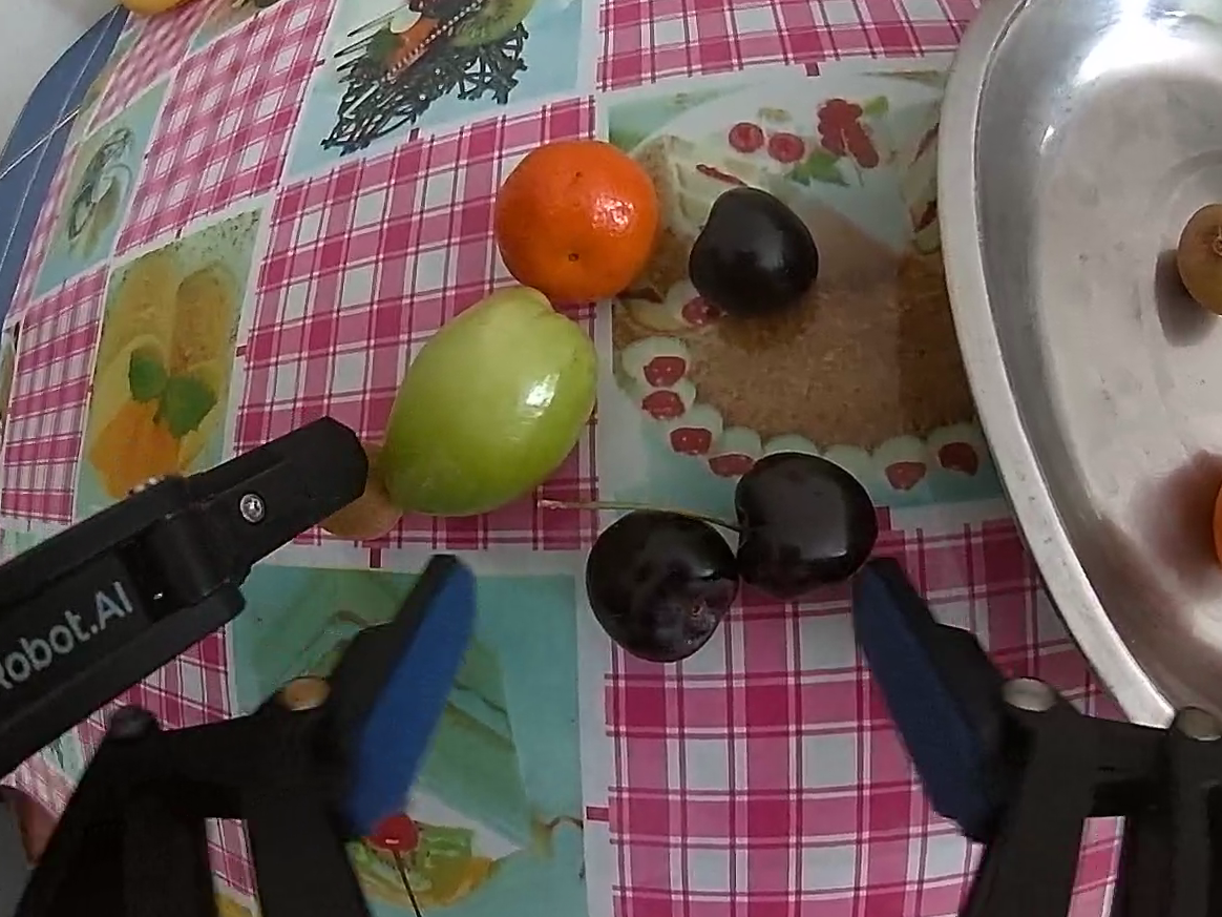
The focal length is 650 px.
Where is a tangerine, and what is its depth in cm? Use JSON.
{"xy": [576, 219], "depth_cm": 12.8}
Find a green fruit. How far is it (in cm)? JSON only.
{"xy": [494, 399], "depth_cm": 11.9}
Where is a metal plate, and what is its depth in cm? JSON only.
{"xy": [1136, 81], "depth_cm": 13.3}
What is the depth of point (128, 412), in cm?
19.3
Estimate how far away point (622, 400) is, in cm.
14.9
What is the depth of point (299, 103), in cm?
20.8
